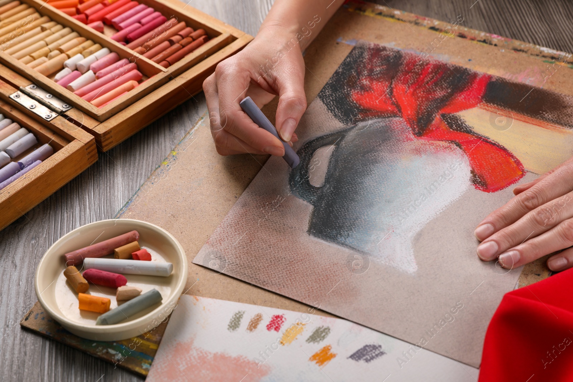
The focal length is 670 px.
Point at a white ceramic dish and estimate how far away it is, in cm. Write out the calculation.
Position in the image: (67, 298)
Opposite edges: (37, 295), (187, 263)
Size in the image = √((187 − 37)² + (295 − 263)²) = 153 px
Actual size ≈ 10.9 cm
Depth = focal length × actual size / size in the image = 670 × 10.9 / 153 = 47.7 cm
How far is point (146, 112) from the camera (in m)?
0.593
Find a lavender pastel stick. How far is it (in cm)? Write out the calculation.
Position in the image: (269, 128)
Opposite edges: (244, 99), (298, 164)
Size in the image = √((298 − 244)² + (164 − 99)²) = 85 px
Actual size ≈ 6.8 cm
Depth = focal length × actual size / size in the image = 670 × 6.8 / 85 = 53.6 cm
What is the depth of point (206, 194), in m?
0.546
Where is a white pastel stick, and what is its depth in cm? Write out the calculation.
Position in the image: (128, 266)
Opposite edges: (83, 263), (172, 270)
Size in the image = √((172 − 83)² + (270 − 263)²) = 89 px
Actual size ≈ 6.4 cm
Depth = focal length × actual size / size in the image = 670 × 6.4 / 89 = 48.2 cm
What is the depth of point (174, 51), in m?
0.659
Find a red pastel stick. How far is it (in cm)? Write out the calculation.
Position in the image: (100, 248)
Opposite edges: (66, 260), (139, 234)
Size in the image = √((139 − 66)² + (260 − 234)²) = 77 px
Actual size ≈ 5.7 cm
Depth = focal length × actual size / size in the image = 670 × 5.7 / 77 = 49.6 cm
